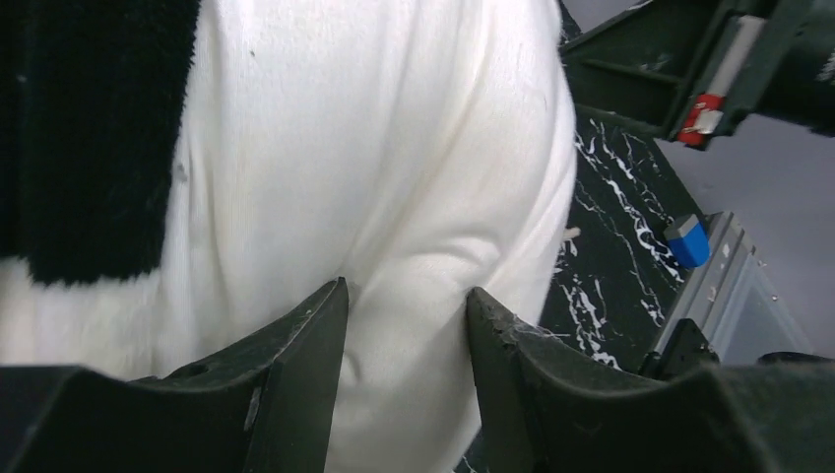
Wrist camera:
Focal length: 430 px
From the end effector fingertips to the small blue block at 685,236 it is 0.447 m.
